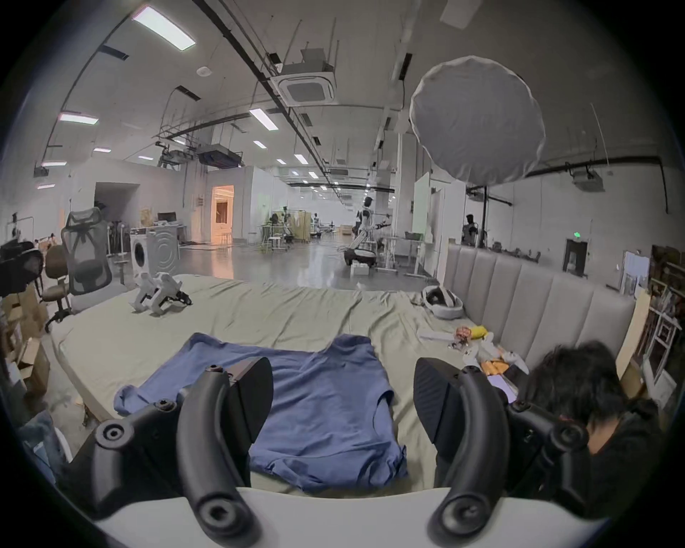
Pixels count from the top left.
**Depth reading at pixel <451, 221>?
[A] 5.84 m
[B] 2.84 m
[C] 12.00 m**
B

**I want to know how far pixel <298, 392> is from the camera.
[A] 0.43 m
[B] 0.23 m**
A

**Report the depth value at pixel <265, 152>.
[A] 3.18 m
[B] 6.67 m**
B

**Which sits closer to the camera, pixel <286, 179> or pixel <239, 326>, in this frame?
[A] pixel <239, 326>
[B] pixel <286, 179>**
A

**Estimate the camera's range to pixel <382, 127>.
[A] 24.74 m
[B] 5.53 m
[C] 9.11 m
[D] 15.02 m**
B

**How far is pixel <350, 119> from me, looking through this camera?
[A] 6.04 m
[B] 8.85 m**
A

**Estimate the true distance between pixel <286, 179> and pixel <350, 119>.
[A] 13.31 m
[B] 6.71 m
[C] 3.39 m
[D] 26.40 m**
C

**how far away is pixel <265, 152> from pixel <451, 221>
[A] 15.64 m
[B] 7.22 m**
B

